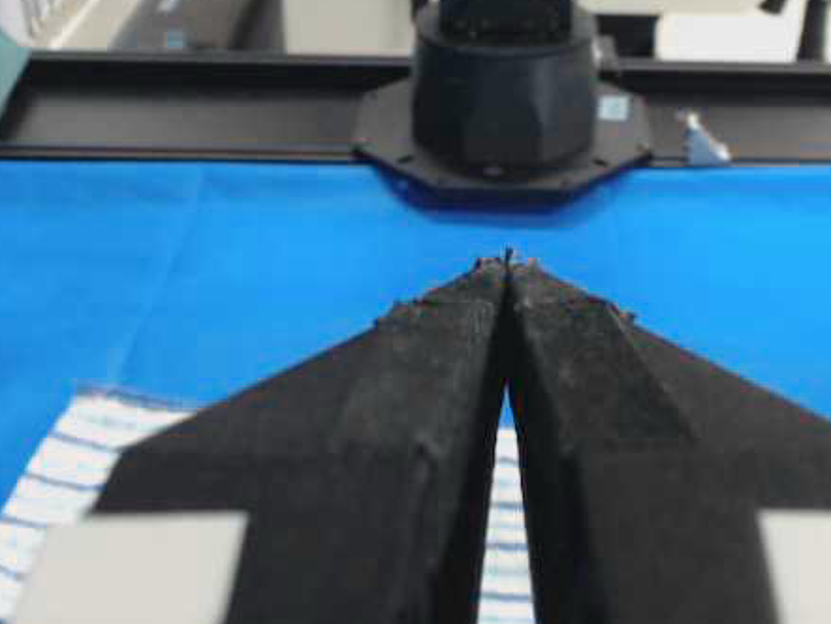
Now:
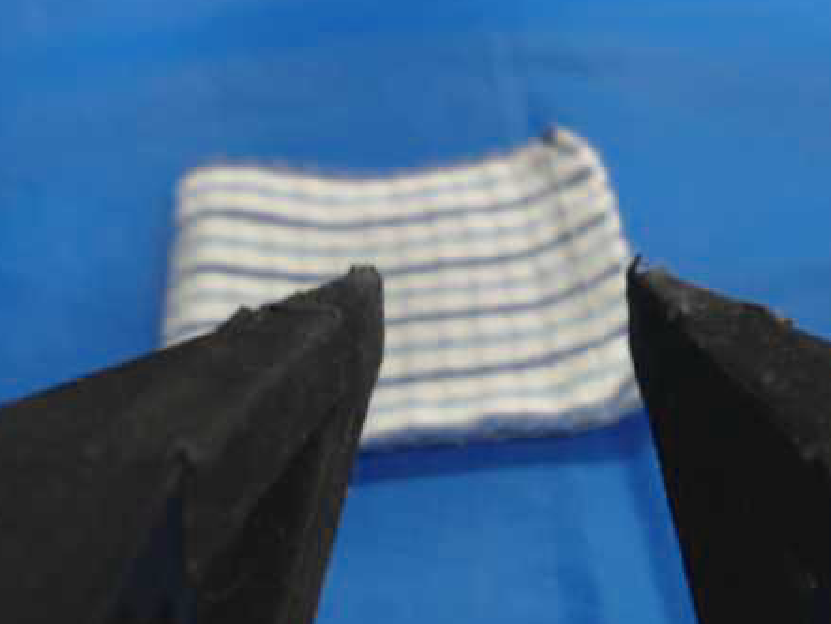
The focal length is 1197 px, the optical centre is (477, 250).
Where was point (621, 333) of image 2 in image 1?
hidden
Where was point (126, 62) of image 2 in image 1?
[311, 304]
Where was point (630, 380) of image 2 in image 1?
hidden
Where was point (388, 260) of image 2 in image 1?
hidden
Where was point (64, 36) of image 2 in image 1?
[262, 277]
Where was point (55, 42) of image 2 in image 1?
[254, 281]
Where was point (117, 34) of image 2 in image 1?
[306, 281]
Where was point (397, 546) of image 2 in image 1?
out of view
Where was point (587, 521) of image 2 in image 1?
out of view
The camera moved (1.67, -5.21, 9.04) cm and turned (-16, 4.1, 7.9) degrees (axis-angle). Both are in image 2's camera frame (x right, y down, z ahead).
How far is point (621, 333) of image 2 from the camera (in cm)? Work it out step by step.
Same point in image 1: hidden, so can't triangulate
Estimated depth ~ 41.9 cm
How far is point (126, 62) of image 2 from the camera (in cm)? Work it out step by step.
Same point in image 1: (311, 304)
Lens distortion: small
Corrected for the turn = (311, 304) rotated by (16, -4.1, -7.9) degrees = (203, -6)
Parallax in x = 203 - 126 = 77 px
Pixels from centre = 203 - 477 = -274 px
Depth = (focal length * move right - pixels from centre * move ahead) / parallax = (1197 * 1.67 - (-274) * 9.04) / 77 = (1998.99 - (-2476.96)) / 77 = 4475.95 / 77 = 58.1 cm
